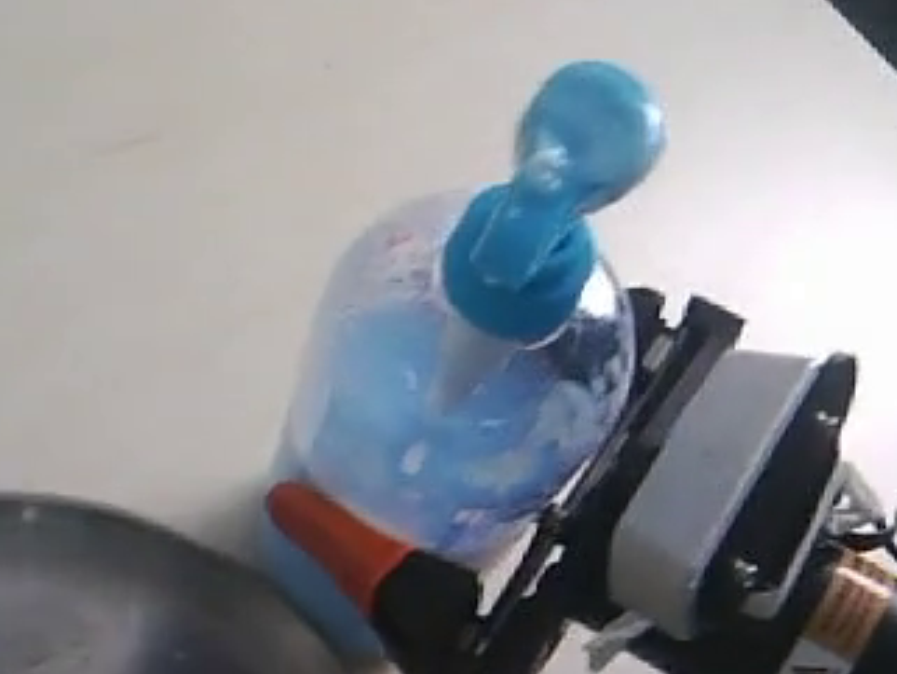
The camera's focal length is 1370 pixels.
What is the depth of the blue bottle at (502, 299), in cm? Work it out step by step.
Actual size ≈ 8.0 cm
Opposite edges: (355, 241), (633, 352)
Apparent size = √((633 − 355)² + (352 − 241)²) = 299 px
Distance from the camera = focal length × actual size ÷ apparent size = 1370 × 8.0 ÷ 299 = 36.7 cm
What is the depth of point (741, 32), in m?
0.782
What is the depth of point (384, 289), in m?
0.357
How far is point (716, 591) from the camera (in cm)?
31.1
